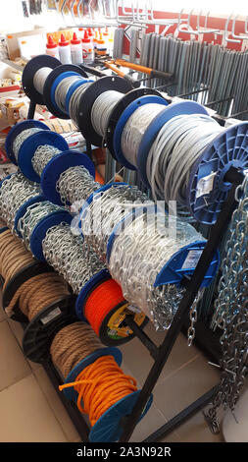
[request] What is the direct line distance between the white plastic bottle seen at (x=87, y=49) and point (x=223, y=86)?
[reply] 2.6ft
[request] In terms of depth, which comes first from the camera: point (x=219, y=50) or the white plastic bottle seen at (x=87, y=49)?
[reply] Point (x=219, y=50)
[request] What's the distance from my viewpoint to point (x=207, y=182)?
[reply] 3.3ft
[request] Is point (x=223, y=86) nearer than 10ft to the camera or not? (Y/N)
[reply] Y
[request] depth of point (x=160, y=274)
[reply] 3.5ft
[request] For the log: distance between point (x=207, y=182) and point (x=219, y=50)?
[reply] 2.8ft
